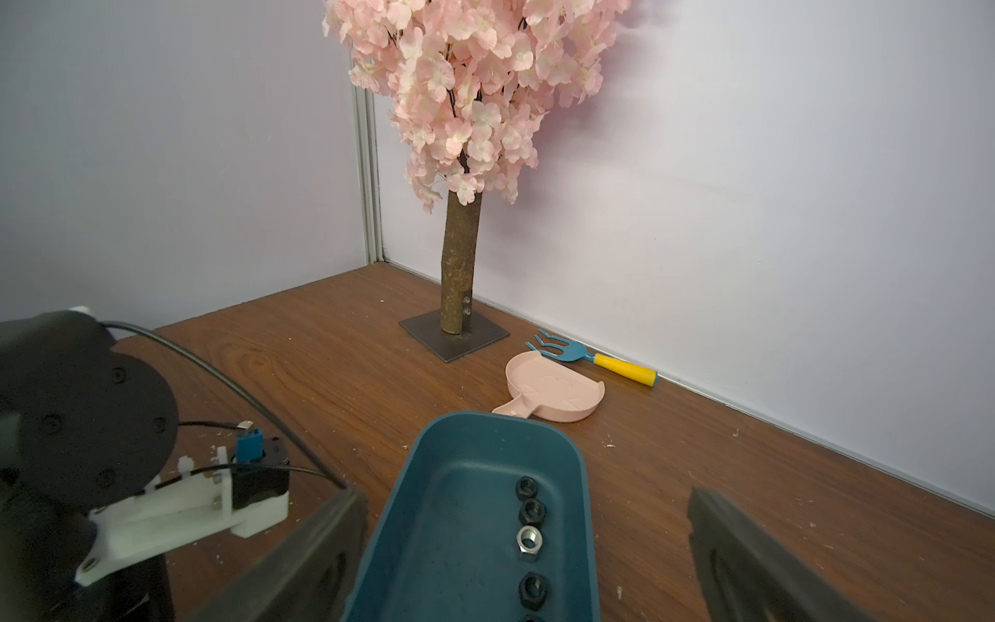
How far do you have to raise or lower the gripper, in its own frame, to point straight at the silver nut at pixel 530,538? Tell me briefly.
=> The silver nut at pixel 530,538 is 10 inches down.
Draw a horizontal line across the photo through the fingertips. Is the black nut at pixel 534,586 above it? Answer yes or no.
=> No.
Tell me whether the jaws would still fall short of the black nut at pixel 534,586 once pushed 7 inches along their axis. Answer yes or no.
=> No.
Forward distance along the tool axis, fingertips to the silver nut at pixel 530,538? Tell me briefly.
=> Still 6 inches.
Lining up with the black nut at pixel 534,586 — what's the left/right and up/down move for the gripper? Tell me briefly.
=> That's 0 inches to the right and 10 inches down.
